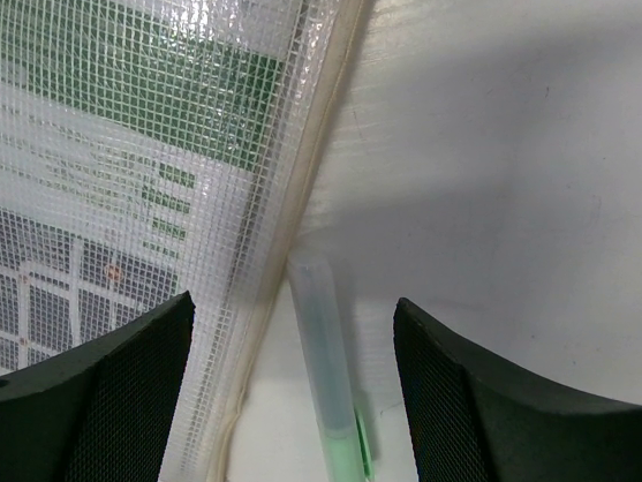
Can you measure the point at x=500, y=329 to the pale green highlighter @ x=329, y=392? about 71 millimetres
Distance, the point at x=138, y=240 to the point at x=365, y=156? about 93 millimetres
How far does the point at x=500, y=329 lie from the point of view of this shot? about 173 millimetres
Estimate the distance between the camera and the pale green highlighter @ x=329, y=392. about 177 millimetres
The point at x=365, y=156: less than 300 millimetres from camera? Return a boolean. true
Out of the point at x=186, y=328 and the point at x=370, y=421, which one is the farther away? the point at x=370, y=421
